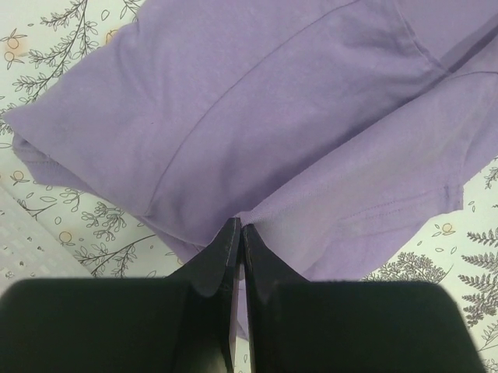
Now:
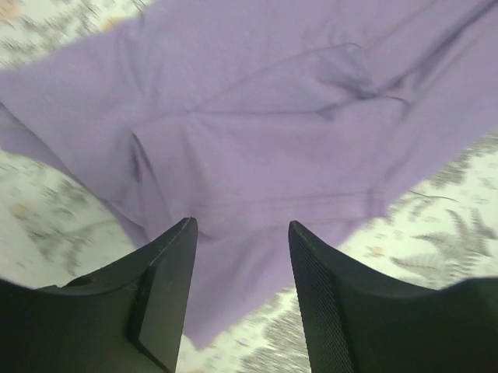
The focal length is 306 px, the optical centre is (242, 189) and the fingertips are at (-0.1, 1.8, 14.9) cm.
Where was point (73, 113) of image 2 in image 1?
[90, 136]
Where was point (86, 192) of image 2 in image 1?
[121, 211]
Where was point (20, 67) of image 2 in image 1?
[35, 101]
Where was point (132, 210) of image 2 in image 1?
[166, 222]
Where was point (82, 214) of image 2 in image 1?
[121, 233]
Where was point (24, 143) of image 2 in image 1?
[54, 174]
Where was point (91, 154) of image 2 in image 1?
[116, 174]
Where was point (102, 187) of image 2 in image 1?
[132, 204]
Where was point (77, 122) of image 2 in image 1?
[96, 144]
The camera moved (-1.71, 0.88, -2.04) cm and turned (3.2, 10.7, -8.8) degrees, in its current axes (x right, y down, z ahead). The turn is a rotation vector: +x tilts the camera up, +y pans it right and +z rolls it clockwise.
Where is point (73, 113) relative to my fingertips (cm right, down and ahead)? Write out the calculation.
Same point in image 1: (90, 136)
Lens distortion: small
Without the rotation = (90, 136) rotated by (-3.2, -10.7, 8.8) degrees = (23, 119)
Disparity in x = 23 - 73 = -50 px
Pixels from centre = 23 - 242 = -219 px
Depth = (focal length * move right - pixels from centre * move ahead) / disparity = (306 * (-1.71) - (-219) * (-2.04)) / (-50) = (-523.26 - 446.76) / (-50) = -970.02 / (-50) = 19.4 cm
Right of the camera: about -10.9 cm
Down from the camera: about -4.8 cm
Offset = (right, down, depth) - fingertips = (-10.9, -4.8, 19.4) - (-0.1, 1.8, 14.9) = (-10.8, -6.6, 4.5) cm
Would closing now pinch that exact spot? no
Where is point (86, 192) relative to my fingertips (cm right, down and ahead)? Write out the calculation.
Same point in image 1: (121, 211)
Lens distortion: small
Without the rotation = (121, 211) rotated by (-3.2, -10.7, 8.8) degrees = (45, 206)
Disparity in x = 45 - 86 = -41 px
Pixels from centre = 45 - 242 = -197 px
Depth = (focal length * move right - pixels from centre * move ahead) / disparity = (306 * (-1.71) - (-197) * (-2.04)) / (-41) = (-523.26 - 401.88) / (-41) = -925.14 / (-41) = 22.6 cm
Right of the camera = (x - centre x) * depth / focal length = (86 - 242) * 22.6 / 306 = -11.5 cm
Down from the camera = (y - centre y) * depth / focal length = (192 - 189) * 22.6 / 306 = 0.2 cm
Offset = (right, down, depth) - fingertips = (-11.5, 0.2, 22.6) - (-0.1, 1.8, 14.9) = (-11.4, -1.6, 7.7) cm
Would closing now pinch that exact spot? no
